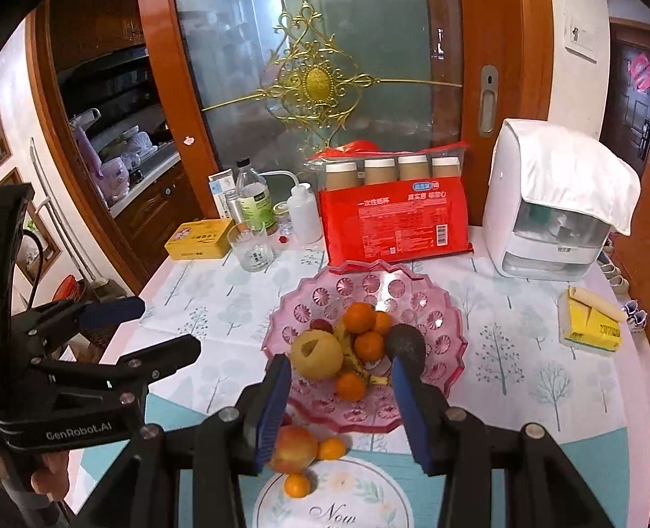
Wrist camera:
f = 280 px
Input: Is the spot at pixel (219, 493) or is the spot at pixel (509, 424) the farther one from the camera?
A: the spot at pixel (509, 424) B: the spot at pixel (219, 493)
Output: A
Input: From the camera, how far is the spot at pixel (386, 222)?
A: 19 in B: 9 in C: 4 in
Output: A
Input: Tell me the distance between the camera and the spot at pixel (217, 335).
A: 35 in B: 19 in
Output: B
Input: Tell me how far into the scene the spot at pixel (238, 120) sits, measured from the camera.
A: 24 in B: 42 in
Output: A
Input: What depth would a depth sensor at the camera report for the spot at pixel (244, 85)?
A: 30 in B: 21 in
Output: B
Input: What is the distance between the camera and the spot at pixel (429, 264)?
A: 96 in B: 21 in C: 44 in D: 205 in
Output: B
